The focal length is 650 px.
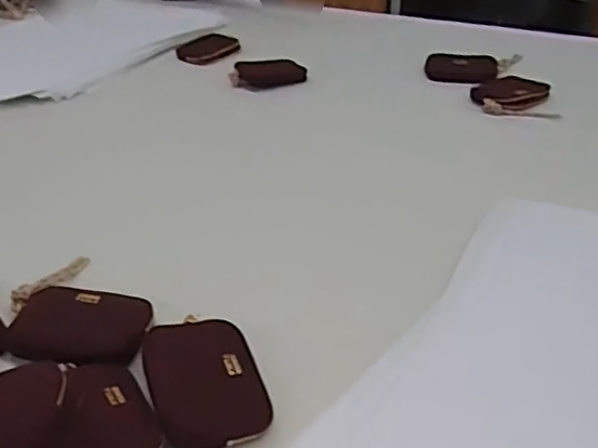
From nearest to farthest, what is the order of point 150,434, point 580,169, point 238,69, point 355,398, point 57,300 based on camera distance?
1. point 150,434
2. point 355,398
3. point 57,300
4. point 580,169
5. point 238,69

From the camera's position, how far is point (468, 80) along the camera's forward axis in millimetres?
1038

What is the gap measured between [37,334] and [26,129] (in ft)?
1.564

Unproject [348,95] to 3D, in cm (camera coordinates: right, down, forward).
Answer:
(7.6, -20.0, 101.6)

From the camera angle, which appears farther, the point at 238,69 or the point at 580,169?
the point at 238,69

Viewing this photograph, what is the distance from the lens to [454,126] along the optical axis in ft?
3.079

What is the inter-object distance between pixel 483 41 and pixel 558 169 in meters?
0.423

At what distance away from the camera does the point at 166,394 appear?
46.4 cm

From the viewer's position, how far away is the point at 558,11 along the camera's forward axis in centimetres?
233.7

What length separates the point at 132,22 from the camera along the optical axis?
1.421 metres

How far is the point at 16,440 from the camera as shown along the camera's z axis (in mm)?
411

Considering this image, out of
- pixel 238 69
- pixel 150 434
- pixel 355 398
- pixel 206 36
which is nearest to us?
pixel 150 434

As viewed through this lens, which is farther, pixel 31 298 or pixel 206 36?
pixel 206 36

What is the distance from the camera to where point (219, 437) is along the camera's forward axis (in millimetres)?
451

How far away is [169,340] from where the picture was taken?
0.499 metres

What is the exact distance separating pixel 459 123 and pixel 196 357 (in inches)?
23.64

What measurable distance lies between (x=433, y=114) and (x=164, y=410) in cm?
65.6

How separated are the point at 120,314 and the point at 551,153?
61.9cm

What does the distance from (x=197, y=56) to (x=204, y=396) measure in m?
0.805

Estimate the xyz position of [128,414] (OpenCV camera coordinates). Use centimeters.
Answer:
(-11.8, 13.2, 44.3)

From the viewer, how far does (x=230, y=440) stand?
0.452 m

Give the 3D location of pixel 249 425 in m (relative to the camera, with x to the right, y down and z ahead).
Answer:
(-0.036, 0.145, 0.464)

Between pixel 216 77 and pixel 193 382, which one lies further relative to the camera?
pixel 216 77
